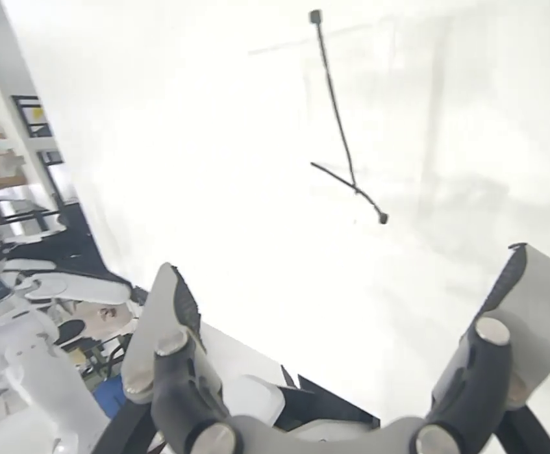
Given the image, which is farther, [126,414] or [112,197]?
[112,197]

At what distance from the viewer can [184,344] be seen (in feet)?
0.287

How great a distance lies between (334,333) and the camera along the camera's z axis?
0.258 m

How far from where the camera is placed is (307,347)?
11.81 inches

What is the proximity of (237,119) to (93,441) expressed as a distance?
0.841 m

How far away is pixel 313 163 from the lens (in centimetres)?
22.0

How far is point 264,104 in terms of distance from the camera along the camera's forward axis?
0.246 meters

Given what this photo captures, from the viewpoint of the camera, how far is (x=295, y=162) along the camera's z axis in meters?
0.237

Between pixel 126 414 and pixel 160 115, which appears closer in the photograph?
pixel 126 414

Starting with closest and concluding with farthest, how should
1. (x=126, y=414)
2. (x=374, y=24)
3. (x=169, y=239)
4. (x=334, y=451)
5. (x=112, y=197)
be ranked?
(x=334, y=451) < (x=126, y=414) < (x=374, y=24) < (x=169, y=239) < (x=112, y=197)

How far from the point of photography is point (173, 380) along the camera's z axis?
7.9cm

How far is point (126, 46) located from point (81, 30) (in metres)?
0.113

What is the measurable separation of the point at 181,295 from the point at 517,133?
15.6 cm

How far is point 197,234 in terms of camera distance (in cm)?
42.5

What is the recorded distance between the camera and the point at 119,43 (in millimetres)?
392

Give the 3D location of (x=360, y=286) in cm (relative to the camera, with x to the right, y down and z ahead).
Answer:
(6.7, 4.7, 21.7)

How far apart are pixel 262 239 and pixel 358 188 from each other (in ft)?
0.451

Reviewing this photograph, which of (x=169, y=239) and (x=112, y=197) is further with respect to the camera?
(x=112, y=197)

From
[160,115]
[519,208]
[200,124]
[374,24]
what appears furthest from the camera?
[160,115]

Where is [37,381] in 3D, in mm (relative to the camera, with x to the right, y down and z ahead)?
(-454, 315, 702)

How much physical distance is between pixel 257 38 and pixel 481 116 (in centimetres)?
17.3

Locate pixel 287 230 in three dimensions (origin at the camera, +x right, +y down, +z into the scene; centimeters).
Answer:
(1.4, 0.5, 27.0)

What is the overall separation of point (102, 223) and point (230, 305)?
0.435m
